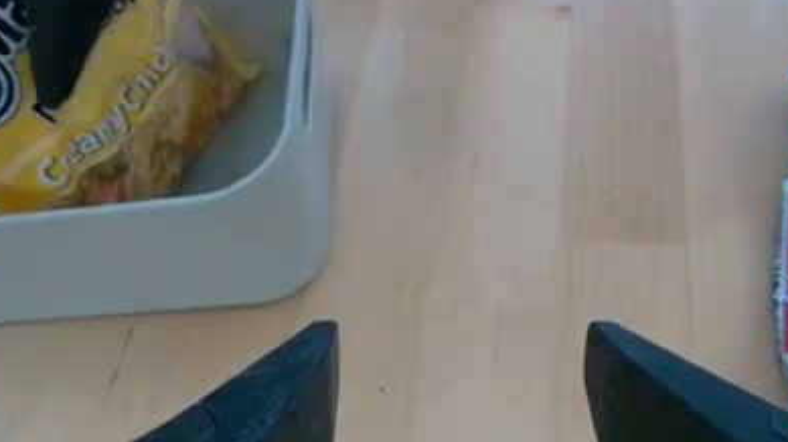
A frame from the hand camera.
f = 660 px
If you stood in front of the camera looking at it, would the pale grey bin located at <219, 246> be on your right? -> Yes
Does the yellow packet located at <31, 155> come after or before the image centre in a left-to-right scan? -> Before
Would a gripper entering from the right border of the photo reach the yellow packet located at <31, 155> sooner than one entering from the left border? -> No
